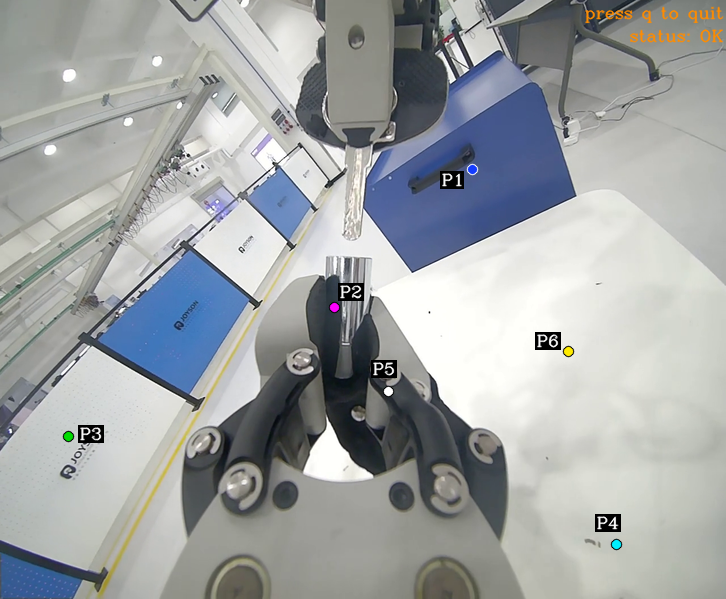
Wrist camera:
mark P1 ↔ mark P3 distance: 3285 mm
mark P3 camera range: 2056 mm
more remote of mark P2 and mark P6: Mark P6
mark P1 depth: 546 mm
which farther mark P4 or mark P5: Mark P4
